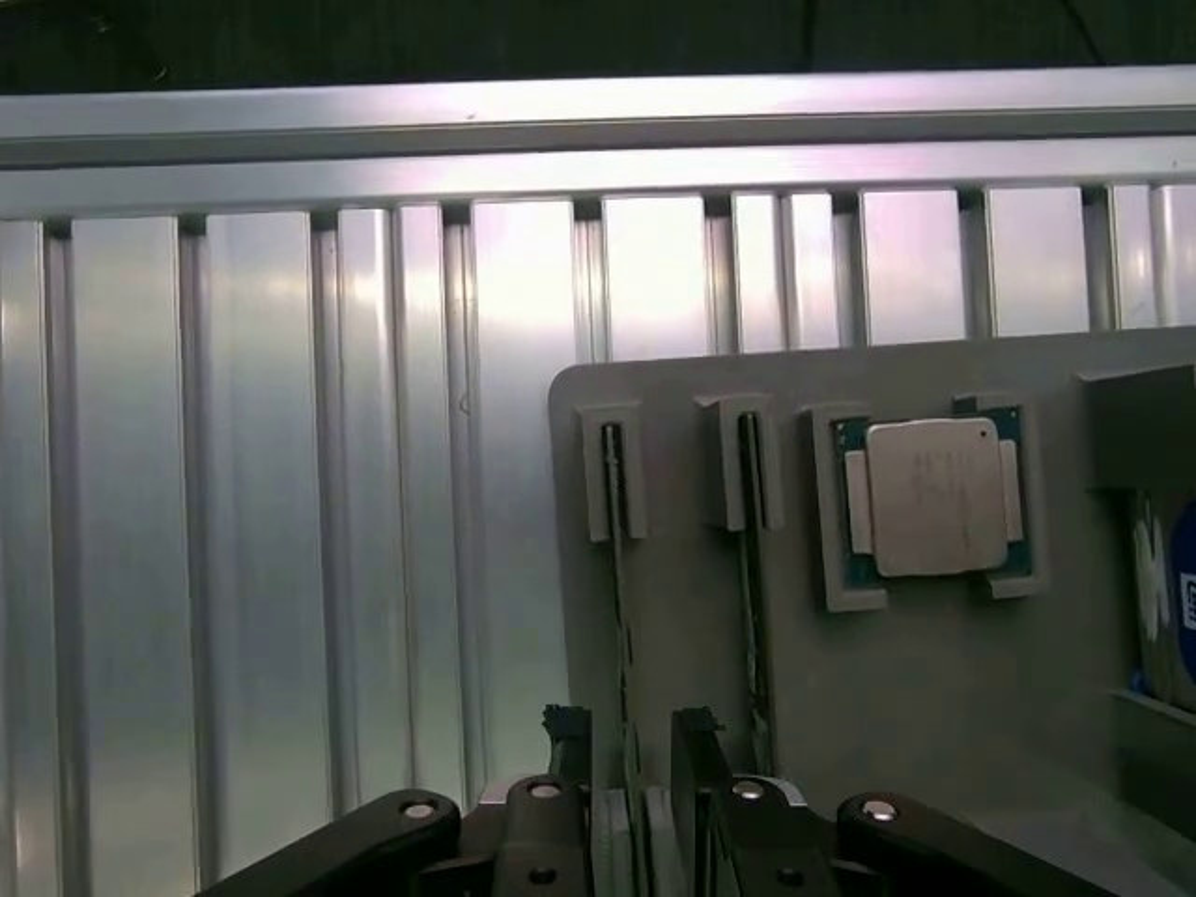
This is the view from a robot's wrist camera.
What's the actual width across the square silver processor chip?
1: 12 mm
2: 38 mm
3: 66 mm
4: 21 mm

2

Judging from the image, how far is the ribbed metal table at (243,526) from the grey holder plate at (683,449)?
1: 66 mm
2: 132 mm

2

